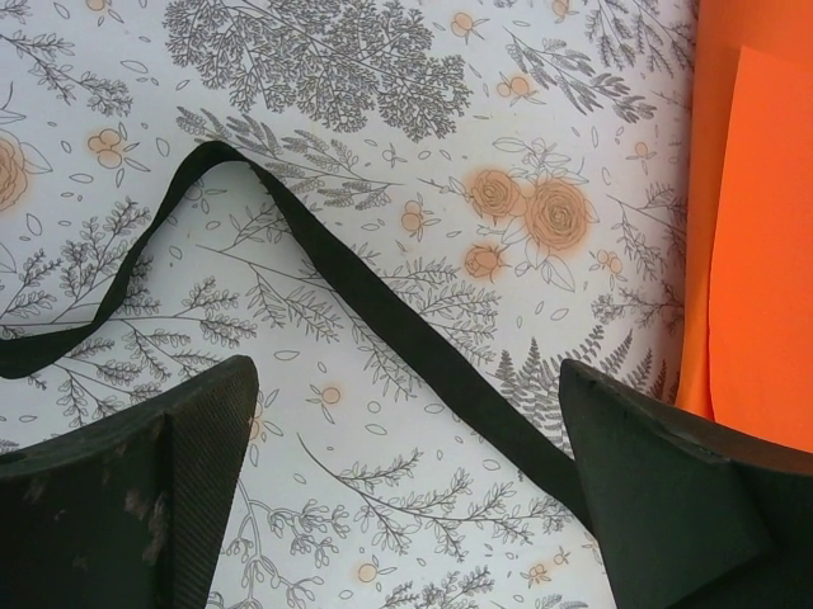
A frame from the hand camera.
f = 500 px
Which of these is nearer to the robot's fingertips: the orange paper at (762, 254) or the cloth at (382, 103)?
cloth

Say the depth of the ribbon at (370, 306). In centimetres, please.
25.2

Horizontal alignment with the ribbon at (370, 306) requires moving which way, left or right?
left

